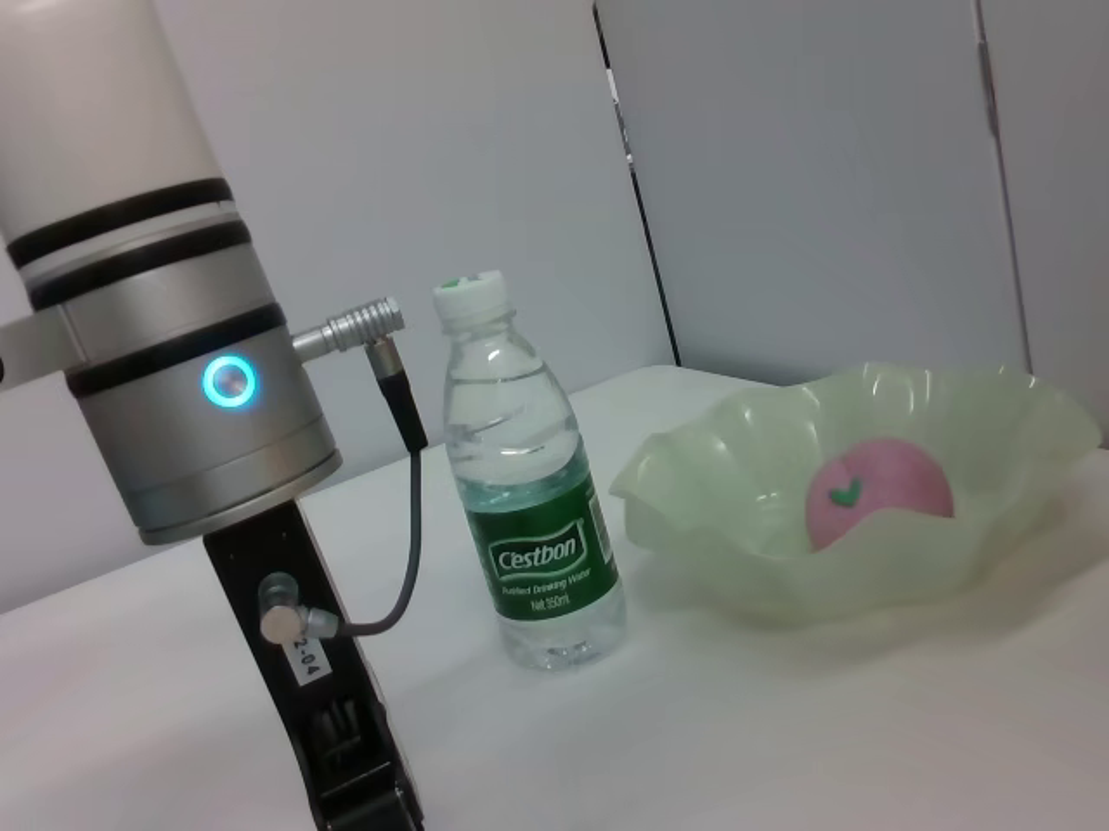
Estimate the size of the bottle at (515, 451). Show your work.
True size ≈ 17.8 cm
Edge pixels: (465, 279), (578, 663)
Apparent size = √((578 − 465)² + (663 − 279)²) = 400 px
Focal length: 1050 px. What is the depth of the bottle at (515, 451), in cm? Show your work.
Depth = focal length × true size / apparent size = 1050 × 17.8 / 400 = 46.7 cm
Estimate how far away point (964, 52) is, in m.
0.552
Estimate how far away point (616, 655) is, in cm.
47.6
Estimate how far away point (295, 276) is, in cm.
81.6
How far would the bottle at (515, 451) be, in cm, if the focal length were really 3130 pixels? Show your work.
Depth = focal length × true size / apparent size = 3130 × 17.8 / 400 = 139.3 cm
